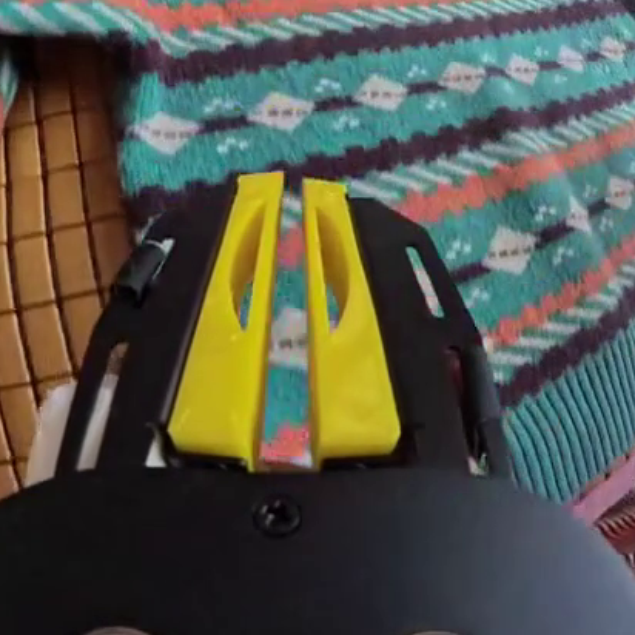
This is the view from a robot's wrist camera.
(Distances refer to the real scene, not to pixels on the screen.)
What is the Euclidean distance between point (187, 190) and point (601, 239)? Tell me briefly.
Answer:
Estimated: 11.6 inches.
Let me know the depth of point (23, 147). Tell me briefly.
Answer:
Its depth is about 8.4 inches.
For point (601, 239) and point (187, 190), whose distance to the camera is larger? Tell me briefly.
Answer:
It would be point (601, 239).
What is the depth value of point (235, 127)? Tell me briefly.
Answer:
Somewhere near 9.0 inches.
